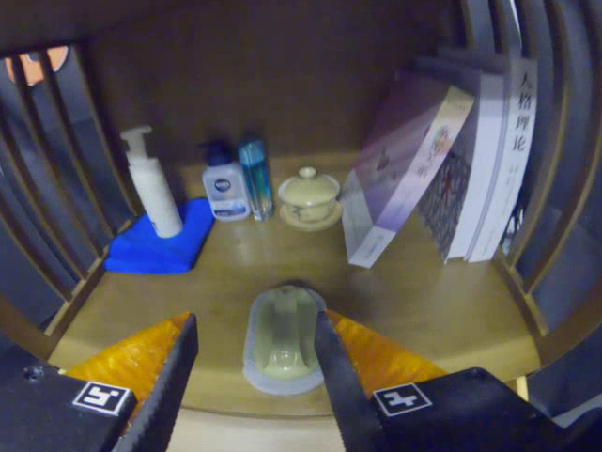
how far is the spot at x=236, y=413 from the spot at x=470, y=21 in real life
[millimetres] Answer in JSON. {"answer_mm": 514}
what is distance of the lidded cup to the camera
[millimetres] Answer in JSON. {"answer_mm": 376}
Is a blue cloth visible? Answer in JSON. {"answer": true}
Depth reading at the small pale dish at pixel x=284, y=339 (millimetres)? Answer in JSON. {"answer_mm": 219}
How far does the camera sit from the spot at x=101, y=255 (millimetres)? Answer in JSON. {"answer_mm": 362}
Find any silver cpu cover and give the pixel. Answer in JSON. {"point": null}
